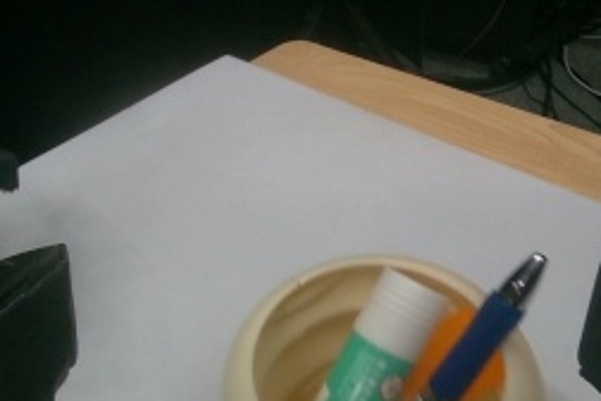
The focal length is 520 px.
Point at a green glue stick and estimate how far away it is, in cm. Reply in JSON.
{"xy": [401, 313], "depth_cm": 17.4}
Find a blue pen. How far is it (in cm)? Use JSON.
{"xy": [499, 313], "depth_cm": 15.1}
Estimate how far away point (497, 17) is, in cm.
133.2
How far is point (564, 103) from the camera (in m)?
1.447
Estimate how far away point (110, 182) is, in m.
0.427
